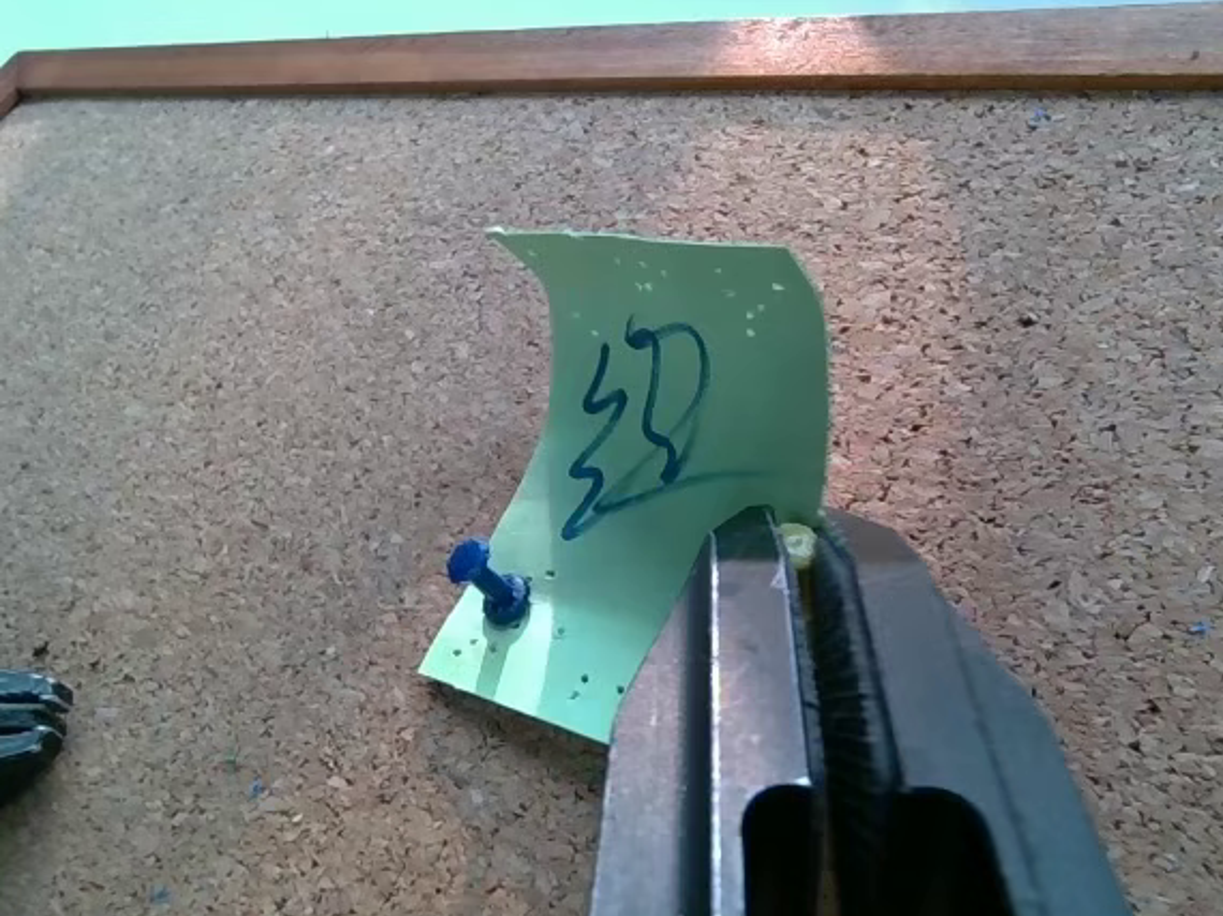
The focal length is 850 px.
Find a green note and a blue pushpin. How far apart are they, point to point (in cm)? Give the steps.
Green note: pixel (644, 483), depth ≈ 11.5 cm
Blue pushpin: pixel (488, 580), depth ≈ 11.3 cm
Gap across the image ≈ 2.5 cm
Depth gap = 11.5 - 11.3 = 0.2 cm
Total distance = √(gap across the image² + depth gap²) = √(2.5² + 0.2²) = 2.5 cm
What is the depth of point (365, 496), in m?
0.138
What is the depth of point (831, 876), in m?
0.071
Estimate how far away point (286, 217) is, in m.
0.184
